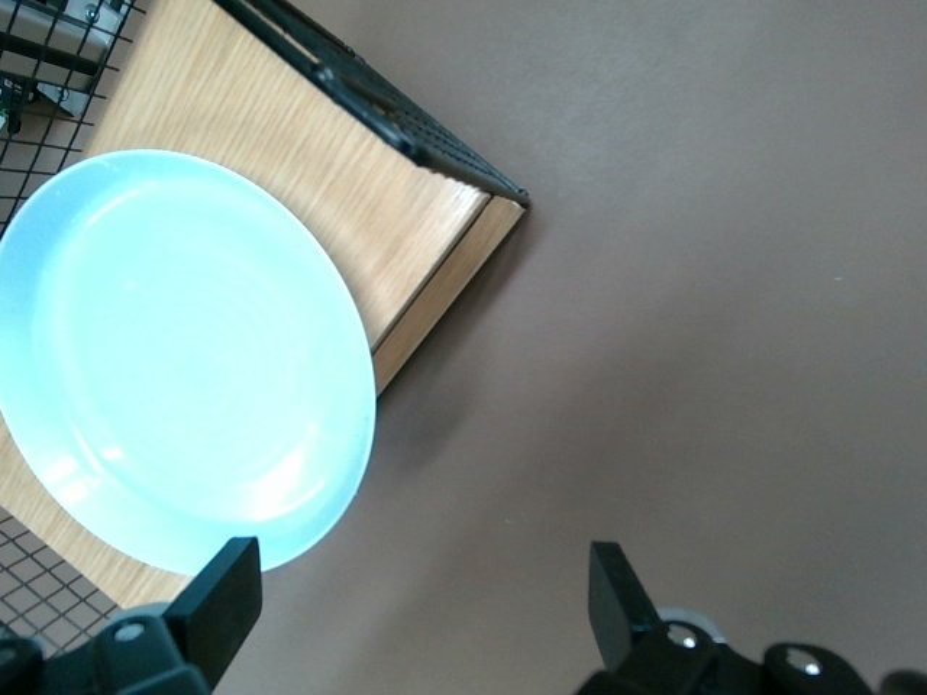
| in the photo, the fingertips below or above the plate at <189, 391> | below |
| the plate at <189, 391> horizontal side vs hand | left |
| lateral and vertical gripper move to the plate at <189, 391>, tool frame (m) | 0.115 to the left, 0.030 up |
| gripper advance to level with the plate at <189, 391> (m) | 0.095 |
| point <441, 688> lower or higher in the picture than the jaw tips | lower |
